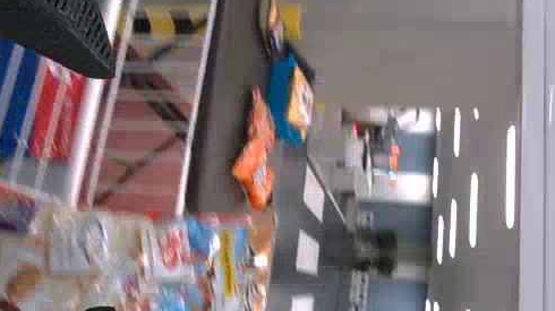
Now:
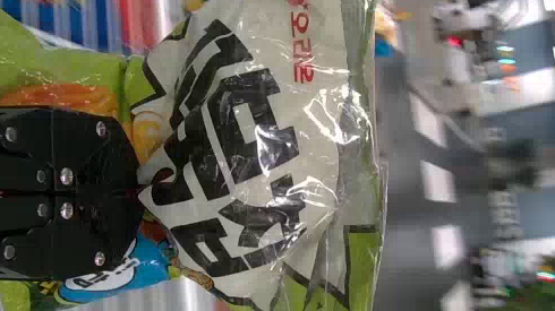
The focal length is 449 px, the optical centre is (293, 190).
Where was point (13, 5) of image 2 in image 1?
out of view
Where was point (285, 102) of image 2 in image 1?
out of view
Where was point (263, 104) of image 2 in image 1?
out of view
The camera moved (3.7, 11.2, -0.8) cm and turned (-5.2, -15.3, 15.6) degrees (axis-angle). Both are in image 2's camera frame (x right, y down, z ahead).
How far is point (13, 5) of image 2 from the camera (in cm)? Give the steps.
Same point in image 1: out of view, so can't triangulate
Estimated depth ≈ 35.2 cm
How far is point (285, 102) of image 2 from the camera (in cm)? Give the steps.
Same point in image 1: out of view, so can't triangulate
Estimated depth ≈ 15.9 cm
